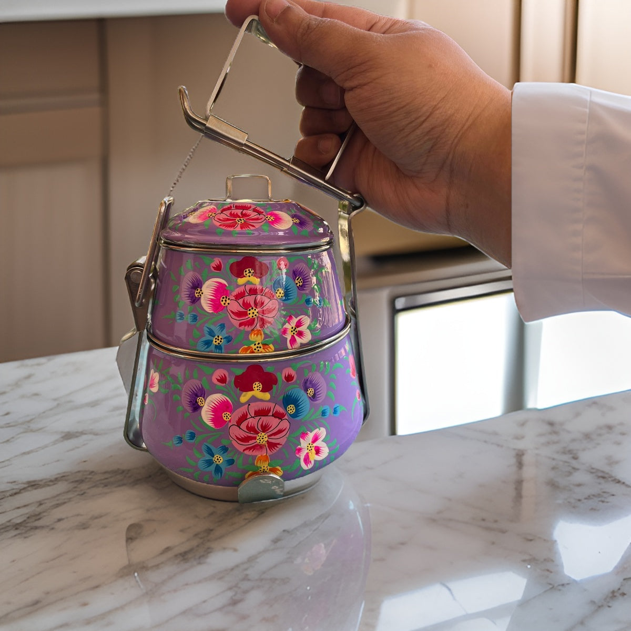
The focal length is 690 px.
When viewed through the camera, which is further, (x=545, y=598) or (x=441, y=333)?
(x=441, y=333)

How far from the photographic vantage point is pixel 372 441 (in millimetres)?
633

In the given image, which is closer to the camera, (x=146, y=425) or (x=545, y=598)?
(x=545, y=598)

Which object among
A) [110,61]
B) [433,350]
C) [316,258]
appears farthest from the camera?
[433,350]

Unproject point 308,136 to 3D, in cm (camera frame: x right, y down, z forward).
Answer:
(-1, -19, 73)

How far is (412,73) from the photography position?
0.59 meters

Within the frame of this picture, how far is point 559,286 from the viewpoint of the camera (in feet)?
1.84

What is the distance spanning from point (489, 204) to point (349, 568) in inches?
13.4

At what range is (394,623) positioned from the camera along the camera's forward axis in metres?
0.40

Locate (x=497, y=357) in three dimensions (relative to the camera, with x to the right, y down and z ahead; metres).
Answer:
(0.30, 0.07, 1.14)

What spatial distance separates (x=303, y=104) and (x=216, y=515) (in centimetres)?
43

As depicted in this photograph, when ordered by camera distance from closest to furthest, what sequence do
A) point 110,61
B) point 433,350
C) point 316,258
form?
point 316,258
point 110,61
point 433,350

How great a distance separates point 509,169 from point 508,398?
62cm

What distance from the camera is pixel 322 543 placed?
0.48 meters

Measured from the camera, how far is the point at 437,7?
117 centimetres

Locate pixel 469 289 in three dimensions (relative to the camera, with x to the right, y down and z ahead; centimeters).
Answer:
(27, -4, 122)

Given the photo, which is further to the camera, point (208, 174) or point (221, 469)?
point (208, 174)

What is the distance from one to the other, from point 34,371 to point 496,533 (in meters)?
0.57

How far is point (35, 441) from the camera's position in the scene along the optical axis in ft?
2.08

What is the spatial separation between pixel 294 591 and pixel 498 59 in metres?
1.08

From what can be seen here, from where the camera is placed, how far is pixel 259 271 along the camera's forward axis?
1.56 ft

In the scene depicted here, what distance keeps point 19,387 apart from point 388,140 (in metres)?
0.48

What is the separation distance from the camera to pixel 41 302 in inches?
37.6
